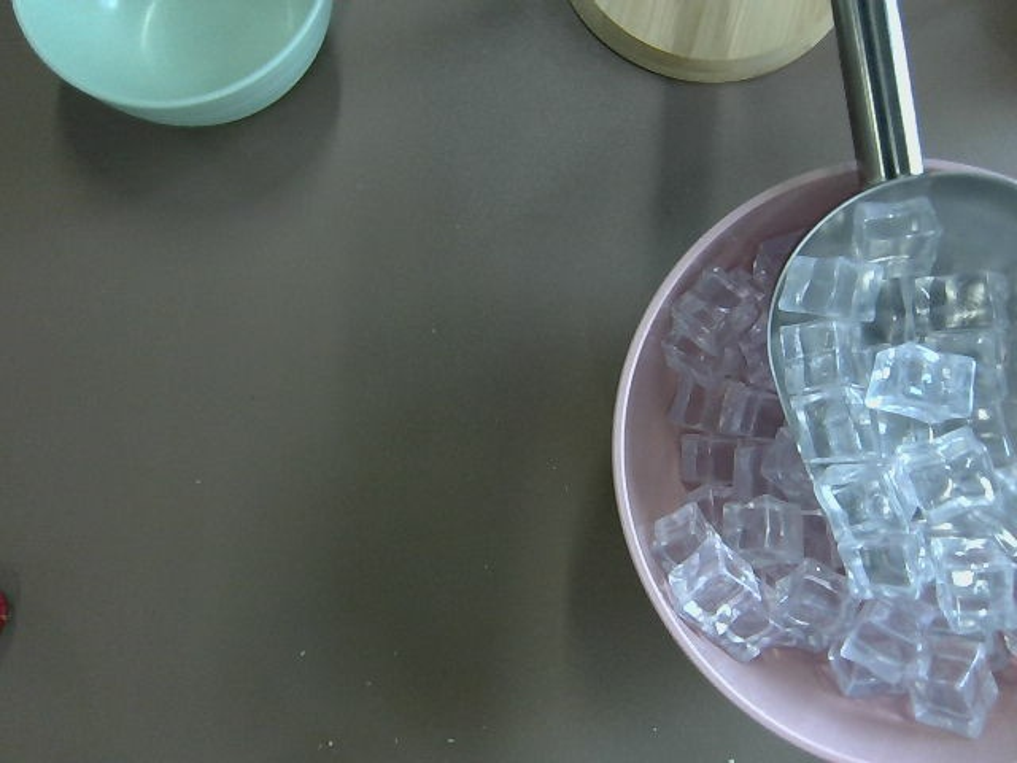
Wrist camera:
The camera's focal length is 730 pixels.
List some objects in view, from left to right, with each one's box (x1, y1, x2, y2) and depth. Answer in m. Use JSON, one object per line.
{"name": "mint green bowl", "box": [13, 0, 332, 126], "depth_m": 0.353}
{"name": "pink bowl", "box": [613, 165, 1017, 763], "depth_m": 0.264}
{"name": "clear ice cube", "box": [652, 501, 715, 571], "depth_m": 0.278}
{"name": "clear ice cube", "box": [667, 536, 777, 661], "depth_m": 0.261}
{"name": "clear ice cube", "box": [680, 434, 737, 485], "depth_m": 0.308}
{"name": "clear ice cube", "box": [717, 380, 783, 439], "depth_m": 0.291}
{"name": "clear ice cube", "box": [721, 496, 804, 569], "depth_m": 0.278}
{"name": "metal scoop", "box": [768, 0, 1017, 429], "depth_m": 0.244}
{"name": "clear ice cube", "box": [771, 560, 858, 652], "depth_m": 0.269}
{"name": "clear ice cube", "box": [779, 256, 884, 323], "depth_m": 0.253}
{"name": "clear ice cube", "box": [780, 320, 868, 394], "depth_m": 0.252}
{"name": "clear ice cube", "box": [790, 386, 877, 466], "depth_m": 0.249}
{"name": "clear ice cube", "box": [815, 463, 911, 542], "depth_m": 0.246}
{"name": "clear ice cube", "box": [837, 531, 928, 599], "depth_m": 0.246}
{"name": "clear ice cube", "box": [841, 599, 936, 685], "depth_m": 0.251}
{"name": "clear ice cube", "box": [853, 197, 942, 278], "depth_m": 0.251}
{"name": "clear ice cube", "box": [864, 342, 976, 423], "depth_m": 0.246}
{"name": "clear ice cube", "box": [909, 634, 998, 738], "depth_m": 0.243}
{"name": "clear ice cube", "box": [914, 272, 1009, 335], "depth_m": 0.253}
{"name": "clear ice cube", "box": [930, 537, 1017, 634], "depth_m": 0.240}

